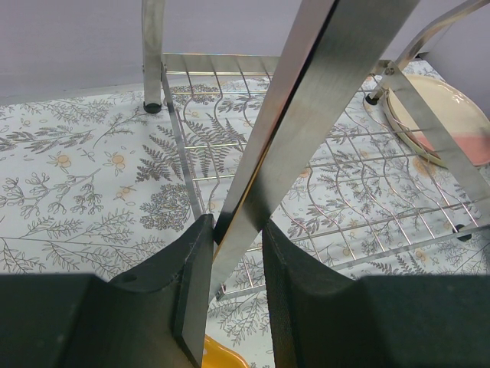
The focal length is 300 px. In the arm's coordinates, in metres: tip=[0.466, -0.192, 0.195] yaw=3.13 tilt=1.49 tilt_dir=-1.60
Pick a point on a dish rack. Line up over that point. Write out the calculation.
Dish rack: pixel (289, 109)
Spot straight below the gripper: (192, 305)
Error right in the image ≈ -0.008 m (measured parallel to the ground, though from here the point appears right of the landing spot)
Error up in the image ≈ -0.013 m (measured parallel to the ground, though from here the point appears above the landing spot)
Image right, in the arm's axes = (cos(yaw), sin(yaw)) = (cos(3.13), sin(3.13)) = (-1.000, 0.012)
Image up, in the arm's axes = (-sin(yaw), cos(yaw)) = (-0.012, -1.000)
Move = error right * image right + error up * image up = -0.008 * (-1.000, 0.012) + (-0.013) * (-0.012, -1.000) = (0.008, 0.013) m
Goal = tip + move = (0.466, -0.192) + (0.008, 0.013) = (0.474, -0.179) m
Distance to move = sqrt(0.008^2 + 0.013^2) = 0.015 m
Lined up before moving (within 0.02 m)? 0.015 < 0.02, so yes
